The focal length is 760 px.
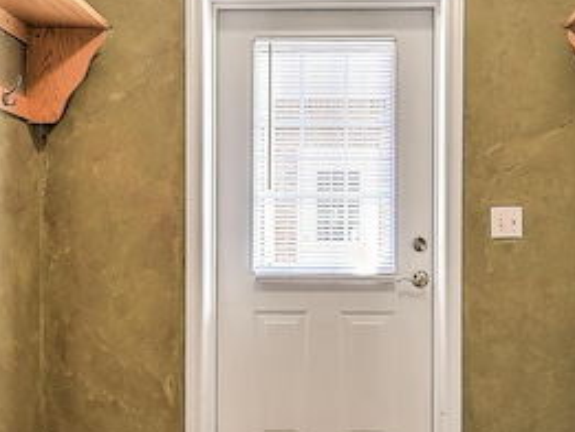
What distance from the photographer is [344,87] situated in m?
2.98

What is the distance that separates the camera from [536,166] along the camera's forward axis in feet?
8.84

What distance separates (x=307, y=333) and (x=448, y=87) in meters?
1.09

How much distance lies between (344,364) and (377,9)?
1.40 meters

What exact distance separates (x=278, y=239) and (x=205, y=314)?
0.41 meters

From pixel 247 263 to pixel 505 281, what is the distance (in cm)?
100

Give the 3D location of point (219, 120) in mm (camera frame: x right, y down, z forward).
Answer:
(-263, -375, 3046)

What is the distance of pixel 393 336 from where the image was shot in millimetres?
2984

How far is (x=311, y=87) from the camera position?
9.82 feet

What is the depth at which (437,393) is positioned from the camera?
2923mm

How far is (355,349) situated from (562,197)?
982 millimetres

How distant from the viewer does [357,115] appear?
2971 mm

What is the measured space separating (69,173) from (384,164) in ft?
3.84

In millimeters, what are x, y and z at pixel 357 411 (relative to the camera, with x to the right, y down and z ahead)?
(283, 774, 2988)

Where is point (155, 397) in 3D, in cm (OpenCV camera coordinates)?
(-47, 66, 279)

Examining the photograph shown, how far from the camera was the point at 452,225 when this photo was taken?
2.72m

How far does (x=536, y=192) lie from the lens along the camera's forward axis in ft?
8.83

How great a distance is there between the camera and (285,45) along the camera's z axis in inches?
118
